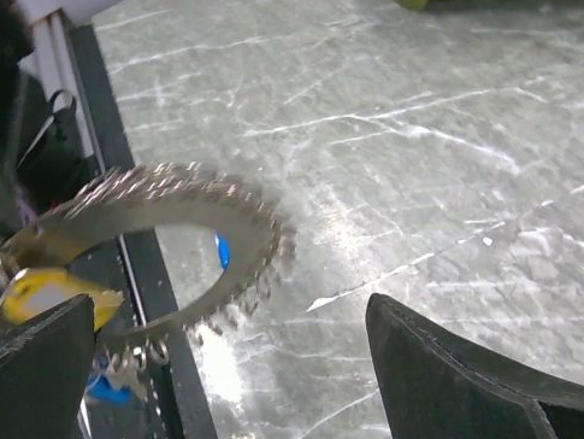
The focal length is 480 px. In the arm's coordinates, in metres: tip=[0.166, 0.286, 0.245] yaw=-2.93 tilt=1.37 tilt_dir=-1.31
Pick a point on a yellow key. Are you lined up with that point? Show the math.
Yellow key: pixel (35, 291)
Spot straight below the gripper: (324, 413)
Offset right in the image ≈ -0.065 m
Offset up in the image ≈ 0.007 m
Image right, in the arm's axes = (cos(yaw), sin(yaw)) = (cos(-2.93), sin(-2.93)) = (-0.978, -0.210)
Image up, in the arm's axes = (-sin(yaw), cos(yaw)) = (0.210, -0.978)
Move = offset right · image right + offset up · image up = -0.065 · (-0.978, -0.210) + 0.007 · (0.210, -0.978) = (0.065, 0.007) m
Target = tip + move = (0.166, 0.286) + (0.065, 0.007) = (0.231, 0.293) m
Length of the move = √(0.065² + 0.007²) = 0.065 m
Lined up (within 0.02 m)? 0.065 ≥ 0.02, so no
